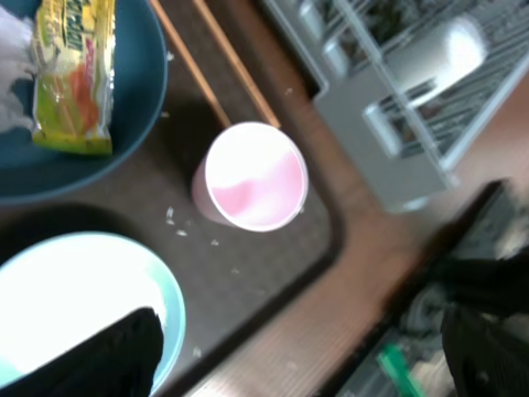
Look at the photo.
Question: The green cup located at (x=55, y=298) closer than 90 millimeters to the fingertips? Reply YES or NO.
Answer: NO

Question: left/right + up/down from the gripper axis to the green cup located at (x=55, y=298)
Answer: 169 millimeters left, then 98 millimeters down

